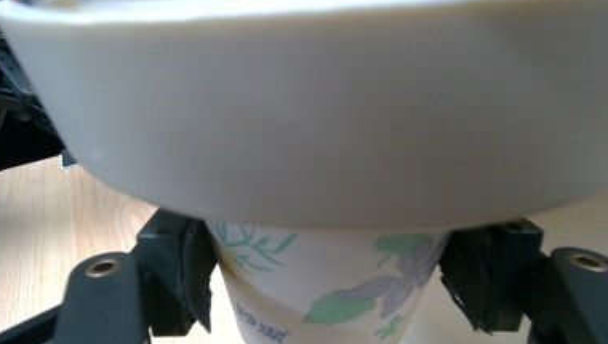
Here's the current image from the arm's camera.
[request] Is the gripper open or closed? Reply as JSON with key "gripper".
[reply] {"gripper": "closed around an object"}
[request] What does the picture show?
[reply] A black gripper holds a white cup with a leaf and flower pattern, below a large plain white rounded shape close to the camera.
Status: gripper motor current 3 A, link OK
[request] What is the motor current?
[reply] The gripper motor current is 3 A.
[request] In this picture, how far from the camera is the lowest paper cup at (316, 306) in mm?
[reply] 72 mm
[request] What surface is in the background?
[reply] Light wood-grain surface
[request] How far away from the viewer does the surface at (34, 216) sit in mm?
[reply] 301 mm
